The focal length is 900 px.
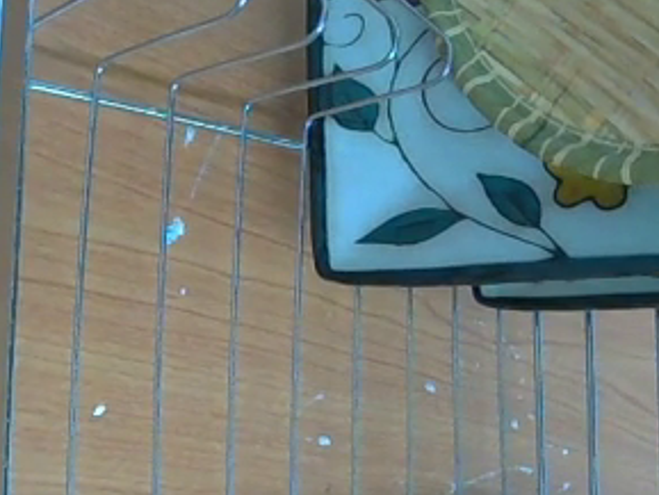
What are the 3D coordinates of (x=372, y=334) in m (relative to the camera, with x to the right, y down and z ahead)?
(0.019, 0.038, 0.394)

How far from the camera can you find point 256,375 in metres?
0.351

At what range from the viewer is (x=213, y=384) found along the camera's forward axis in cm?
33.8

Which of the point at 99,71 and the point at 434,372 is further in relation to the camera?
the point at 434,372

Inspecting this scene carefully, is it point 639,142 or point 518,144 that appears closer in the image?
point 639,142

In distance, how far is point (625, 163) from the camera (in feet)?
0.910

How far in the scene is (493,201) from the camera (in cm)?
31.4

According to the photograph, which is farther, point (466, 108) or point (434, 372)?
point (434, 372)

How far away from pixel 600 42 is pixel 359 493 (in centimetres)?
20.5

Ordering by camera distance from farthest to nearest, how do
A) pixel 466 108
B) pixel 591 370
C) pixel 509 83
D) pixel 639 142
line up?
pixel 591 370 > pixel 466 108 > pixel 509 83 > pixel 639 142

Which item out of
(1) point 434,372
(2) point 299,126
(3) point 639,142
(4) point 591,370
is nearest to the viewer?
(3) point 639,142

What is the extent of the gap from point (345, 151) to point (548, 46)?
0.083m

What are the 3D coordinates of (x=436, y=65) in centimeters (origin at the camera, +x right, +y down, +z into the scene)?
(4.0, -6.8, 33.4)

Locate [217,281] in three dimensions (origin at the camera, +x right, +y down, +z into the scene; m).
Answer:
(-0.043, 0.013, 0.343)

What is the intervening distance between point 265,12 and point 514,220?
0.142m

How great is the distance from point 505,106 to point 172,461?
0.172m

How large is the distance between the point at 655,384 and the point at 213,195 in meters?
0.327

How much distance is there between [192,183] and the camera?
1.117ft

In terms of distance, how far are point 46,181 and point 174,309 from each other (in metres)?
0.067

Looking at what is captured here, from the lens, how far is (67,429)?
29.7 centimetres

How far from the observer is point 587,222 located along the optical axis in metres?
0.297

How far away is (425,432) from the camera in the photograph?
0.410 m

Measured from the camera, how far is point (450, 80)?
33.1cm
